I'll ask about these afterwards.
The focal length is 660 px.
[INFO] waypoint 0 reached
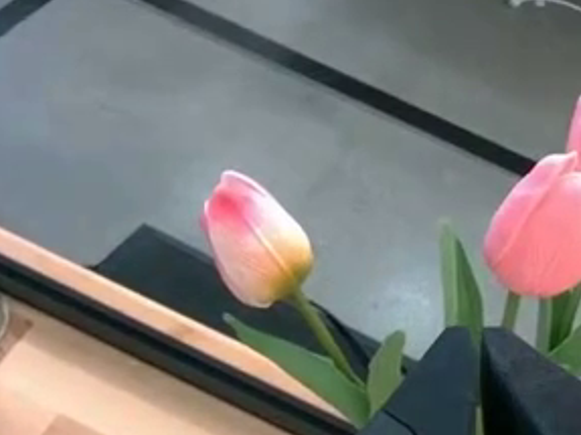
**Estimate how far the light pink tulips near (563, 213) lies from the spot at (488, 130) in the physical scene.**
~167 cm

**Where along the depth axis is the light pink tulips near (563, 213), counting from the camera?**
Somewhere near 17 cm.

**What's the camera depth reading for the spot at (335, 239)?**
Approximately 155 cm.

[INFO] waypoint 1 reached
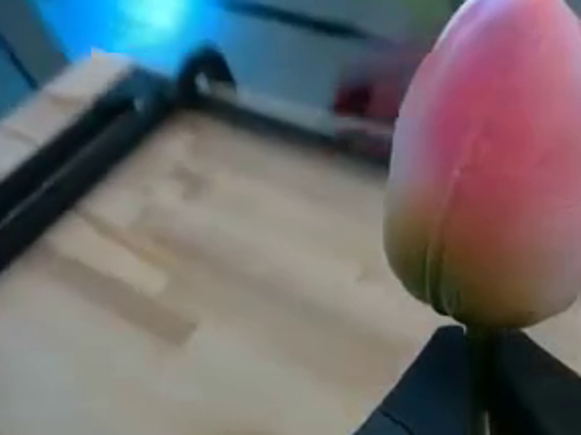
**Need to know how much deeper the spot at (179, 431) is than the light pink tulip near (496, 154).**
The gap is 36 cm.

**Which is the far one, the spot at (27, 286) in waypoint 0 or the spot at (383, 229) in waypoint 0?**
The spot at (383, 229) in waypoint 0 is more distant.

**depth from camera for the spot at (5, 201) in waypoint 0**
I'd say 159 cm.

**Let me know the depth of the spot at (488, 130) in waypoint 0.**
Maybe 176 cm.

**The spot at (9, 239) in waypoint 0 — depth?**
It's about 53 cm away.

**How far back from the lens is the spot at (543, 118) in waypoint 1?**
It's 9 cm away.

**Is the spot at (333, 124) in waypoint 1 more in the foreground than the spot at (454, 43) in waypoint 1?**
No

